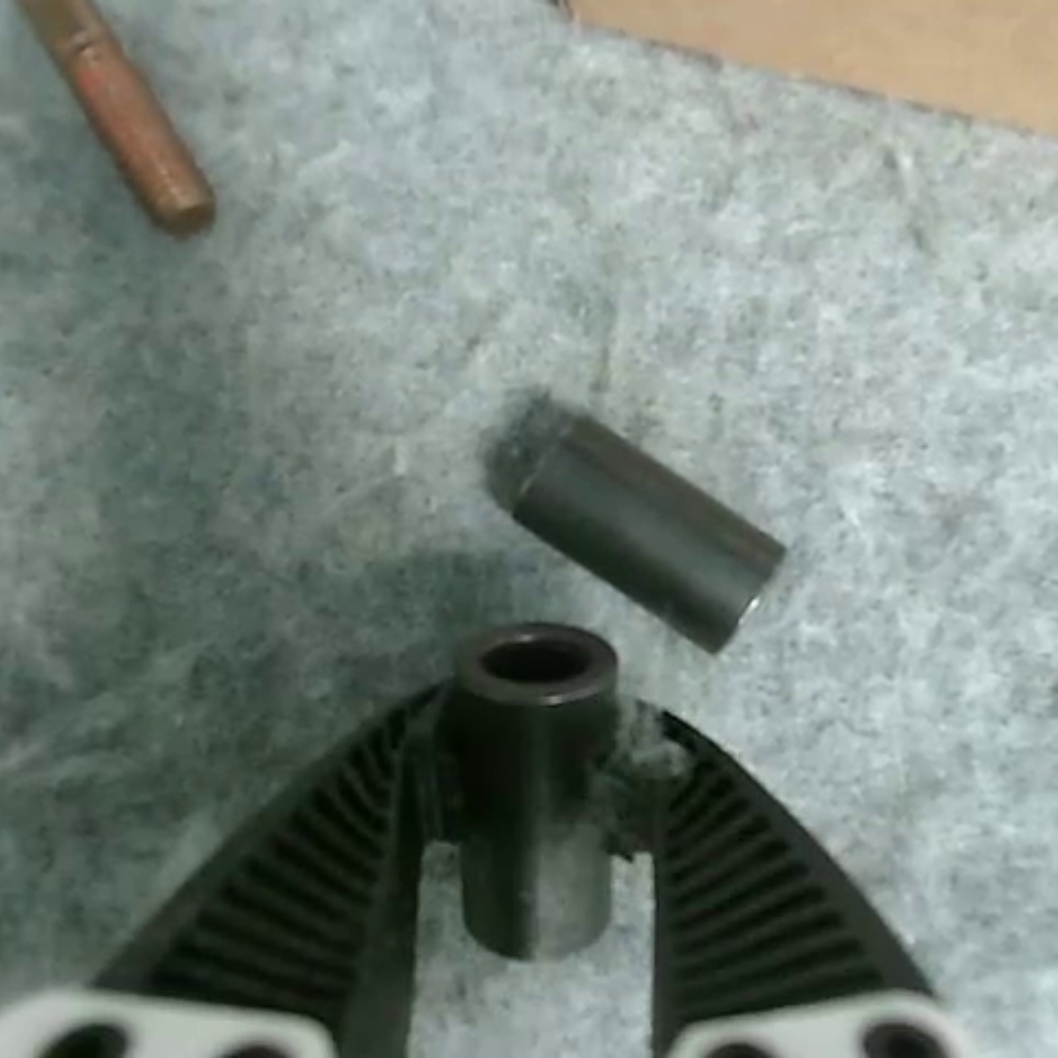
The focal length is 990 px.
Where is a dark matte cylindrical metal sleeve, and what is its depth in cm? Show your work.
Pixel: (618, 512)
Edges: (540, 461), (754, 604)
Apparent size = √((754 - 540)² + (604 - 461)²) = 257 px
Physical size ≈ 3.3 cm
Distance from the camera = focal length × physical size / apparent size = 990 × 3.3 / 257 = 12.7 cm
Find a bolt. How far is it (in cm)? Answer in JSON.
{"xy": [133, 126], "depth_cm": 14.1}
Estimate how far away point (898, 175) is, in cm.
15.6
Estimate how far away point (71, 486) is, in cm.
13.5
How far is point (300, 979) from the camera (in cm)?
8.1
